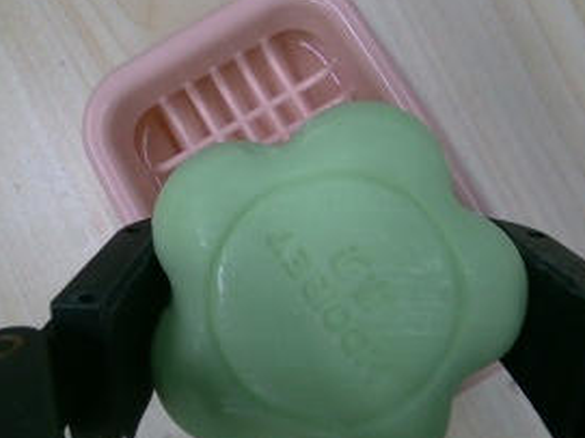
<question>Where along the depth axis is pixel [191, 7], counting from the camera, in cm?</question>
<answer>16 cm</answer>
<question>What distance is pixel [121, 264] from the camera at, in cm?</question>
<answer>7 cm</answer>
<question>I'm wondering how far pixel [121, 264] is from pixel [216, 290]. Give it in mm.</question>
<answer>17 mm</answer>
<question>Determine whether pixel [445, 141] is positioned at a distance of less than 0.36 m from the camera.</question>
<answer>yes</answer>
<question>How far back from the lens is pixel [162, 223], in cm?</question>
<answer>7 cm</answer>
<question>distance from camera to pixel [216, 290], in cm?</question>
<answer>7 cm</answer>
